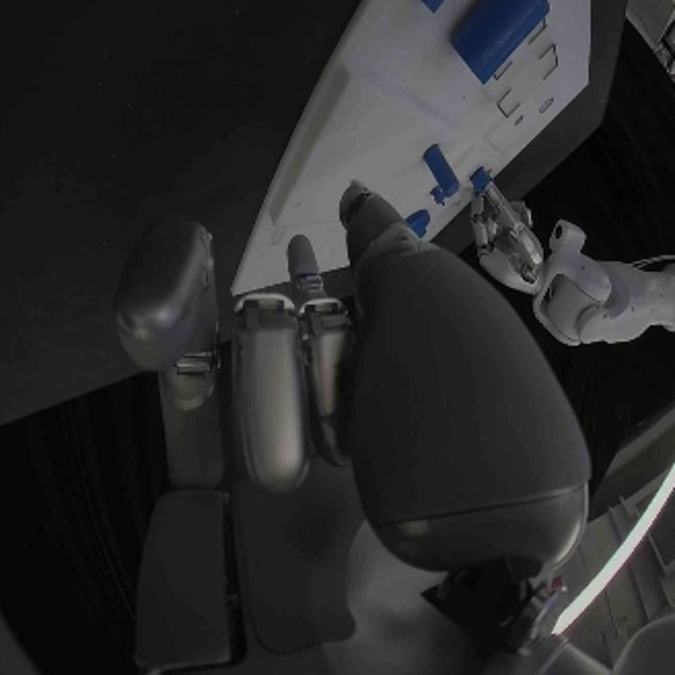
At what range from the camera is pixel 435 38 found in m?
0.12

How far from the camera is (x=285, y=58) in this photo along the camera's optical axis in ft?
0.34

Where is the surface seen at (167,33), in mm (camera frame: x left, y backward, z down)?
(71, -70, -90)

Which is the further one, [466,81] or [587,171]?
[587,171]

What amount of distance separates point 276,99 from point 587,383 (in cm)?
156.0

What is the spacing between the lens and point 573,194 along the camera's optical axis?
96.9 cm

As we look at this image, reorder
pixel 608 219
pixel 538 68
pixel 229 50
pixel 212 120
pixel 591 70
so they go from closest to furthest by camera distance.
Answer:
pixel 229 50, pixel 212 120, pixel 538 68, pixel 591 70, pixel 608 219

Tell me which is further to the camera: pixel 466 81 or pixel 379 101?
pixel 466 81

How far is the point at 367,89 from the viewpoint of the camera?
12.1 cm

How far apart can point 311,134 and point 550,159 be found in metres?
0.64

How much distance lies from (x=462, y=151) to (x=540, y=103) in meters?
0.12

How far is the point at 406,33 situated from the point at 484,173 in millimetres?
253

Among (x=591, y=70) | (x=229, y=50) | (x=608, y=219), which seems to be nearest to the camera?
(x=229, y=50)

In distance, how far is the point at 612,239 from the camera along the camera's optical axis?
2.938 ft

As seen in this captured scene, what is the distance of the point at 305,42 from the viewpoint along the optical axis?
0.10 metres

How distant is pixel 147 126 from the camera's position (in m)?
0.10

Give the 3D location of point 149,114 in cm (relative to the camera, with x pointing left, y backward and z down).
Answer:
(9.0, -9.4, -7.7)

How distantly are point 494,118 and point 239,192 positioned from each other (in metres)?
0.26

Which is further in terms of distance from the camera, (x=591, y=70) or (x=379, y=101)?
(x=591, y=70)

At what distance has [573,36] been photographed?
0.13 metres

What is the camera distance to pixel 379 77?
0.425 feet

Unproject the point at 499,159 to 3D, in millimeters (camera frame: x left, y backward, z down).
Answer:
(-227, -312, -199)

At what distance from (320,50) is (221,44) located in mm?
50
